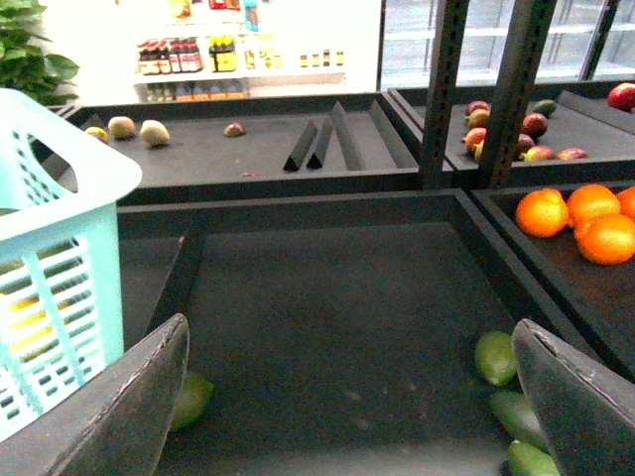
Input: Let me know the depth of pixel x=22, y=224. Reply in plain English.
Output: The z-distance from the camera to pixel x=22, y=224 is 20.3 cm.
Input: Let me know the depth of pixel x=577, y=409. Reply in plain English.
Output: The z-distance from the camera to pixel x=577, y=409 is 7.8 cm.
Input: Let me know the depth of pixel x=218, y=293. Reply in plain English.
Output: The z-distance from the camera to pixel x=218, y=293 is 71.3 cm.
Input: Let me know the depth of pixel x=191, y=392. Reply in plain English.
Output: The z-distance from the camera to pixel x=191, y=392 is 48.8 cm.
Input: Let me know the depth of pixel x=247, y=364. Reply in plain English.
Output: The z-distance from the camera to pixel x=247, y=364 is 57.9 cm.
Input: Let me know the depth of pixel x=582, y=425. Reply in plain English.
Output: The z-distance from the camera to pixel x=582, y=425 is 7.7 cm.
